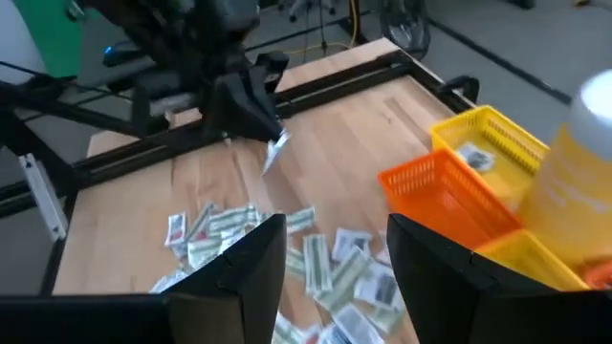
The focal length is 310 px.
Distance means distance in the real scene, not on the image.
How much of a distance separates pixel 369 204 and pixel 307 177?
119mm

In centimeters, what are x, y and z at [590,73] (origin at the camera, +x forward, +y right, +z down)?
(180.4, 163.7, -58.1)

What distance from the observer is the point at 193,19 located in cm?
27.8

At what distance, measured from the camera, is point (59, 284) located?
46.1 cm

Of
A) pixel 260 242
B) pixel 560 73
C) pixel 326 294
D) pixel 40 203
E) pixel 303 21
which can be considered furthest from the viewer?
pixel 303 21

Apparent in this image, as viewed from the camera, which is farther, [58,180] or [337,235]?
[58,180]

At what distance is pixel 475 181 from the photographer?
0.40 metres

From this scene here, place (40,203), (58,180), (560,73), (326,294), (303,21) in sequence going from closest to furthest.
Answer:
(326,294), (40,203), (58,180), (560,73), (303,21)

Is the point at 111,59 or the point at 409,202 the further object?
the point at 111,59

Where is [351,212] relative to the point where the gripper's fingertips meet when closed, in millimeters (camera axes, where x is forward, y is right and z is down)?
(359, 49, 43)

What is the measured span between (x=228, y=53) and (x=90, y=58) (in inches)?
31.32

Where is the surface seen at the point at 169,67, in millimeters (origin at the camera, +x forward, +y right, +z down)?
(293, -135, -99)

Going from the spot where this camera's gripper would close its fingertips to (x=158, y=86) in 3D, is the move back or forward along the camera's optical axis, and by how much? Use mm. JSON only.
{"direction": "forward", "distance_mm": 127}

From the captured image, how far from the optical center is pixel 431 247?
0.08m

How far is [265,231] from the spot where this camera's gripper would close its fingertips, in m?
0.03

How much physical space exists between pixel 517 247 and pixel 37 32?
3631mm

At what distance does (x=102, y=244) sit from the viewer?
50.0cm

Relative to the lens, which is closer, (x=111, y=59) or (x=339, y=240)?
(x=339, y=240)

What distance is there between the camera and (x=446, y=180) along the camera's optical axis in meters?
0.46

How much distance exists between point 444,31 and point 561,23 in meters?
0.79

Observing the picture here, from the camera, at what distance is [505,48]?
6.922 ft

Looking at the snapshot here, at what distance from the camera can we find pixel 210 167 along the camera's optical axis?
1.913 ft

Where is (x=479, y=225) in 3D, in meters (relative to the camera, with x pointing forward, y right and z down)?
(0.414, 0.225, 0.072)

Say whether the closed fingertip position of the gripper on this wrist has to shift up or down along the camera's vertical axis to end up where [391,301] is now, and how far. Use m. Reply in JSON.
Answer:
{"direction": "down", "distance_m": 0.137}

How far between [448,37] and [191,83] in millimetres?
2506

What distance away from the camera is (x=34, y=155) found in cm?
51.9
